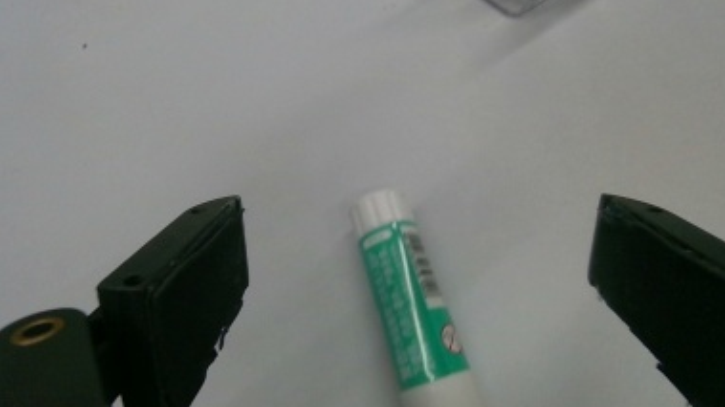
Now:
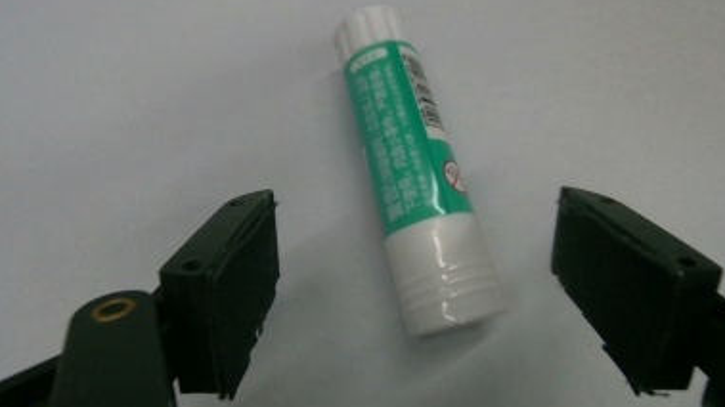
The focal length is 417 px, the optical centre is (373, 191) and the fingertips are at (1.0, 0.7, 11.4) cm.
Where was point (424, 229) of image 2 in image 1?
[423, 393]
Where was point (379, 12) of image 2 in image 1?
[383, 195]
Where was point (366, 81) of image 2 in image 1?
[376, 259]
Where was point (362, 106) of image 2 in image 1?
[375, 280]
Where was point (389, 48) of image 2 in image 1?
[393, 229]
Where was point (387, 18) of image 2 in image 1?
[389, 199]
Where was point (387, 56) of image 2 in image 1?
[391, 236]
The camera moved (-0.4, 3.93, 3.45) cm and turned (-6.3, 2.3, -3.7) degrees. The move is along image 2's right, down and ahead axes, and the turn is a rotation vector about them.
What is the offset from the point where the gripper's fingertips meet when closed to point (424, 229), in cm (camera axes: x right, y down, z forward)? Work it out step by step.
Match in image 1: (423, 393)
Lens distortion: small
With the camera's turn undone = (423, 393) rotated by (6.3, -2.3, 3.7) degrees = (393, 341)
Disparity in y = 341 - 229 = 112 px
Pixels from centre = 341 - 191 = 150 px
Depth = (focal length * move down - pixels from centre * move ahead) / disparity = (417 * 3.93 - 150 * 3.45) / 112 = (1638.81 - 517.5) / 112 = 1121.31 / 112 = 10.0 cm
Right of the camera = (x - centre x) * depth / focal length = (424 - 373) * 10.0 / 417 = 1.2 cm
Down from the camera = (y - centre y) * depth / focal length = (229 - 191) * 10.0 / 417 = 0.9 cm
From the fingertips = (right, down, depth) - fingertips = (1.2, 0.9, 10.0) - (1.0, 0.7, 11.4) = (0.2, 0.2, -1.4) cm
Would the fingertips close on that exact spot? yes
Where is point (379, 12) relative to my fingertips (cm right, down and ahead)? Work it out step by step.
Match in image 1: (383, 195)
Lens distortion: small
With the camera's turn undone = (383, 195) rotated by (6.3, -2.3, 3.7) degrees = (367, 149)
Disparity in y = 149 - 12 = 137 px
Pixels from centre = 149 - 191 = -42 px
Depth = (focal length * move down - pixels from centre * move ahead) / disparity = (417 * 3.93 - (-42) * 3.45) / 137 = (1638.81 - (-144.9)) / 137 = 1783.71 / 137 = 13.0 cm
Right of the camera = (x - centre x) * depth / focal length = (379 - 373) * 13.0 / 417 = 0.2 cm
Down from the camera = (y - centre y) * depth / focal length = (12 - 191) * 13.0 / 417 = -5.6 cm
From the fingertips = (right, down, depth) - fingertips = (0.2, -5.6, 13.0) - (1.0, 0.7, 11.4) = (-0.8, -6.3, 1.6) cm
Would the fingertips close on that exact spot? no
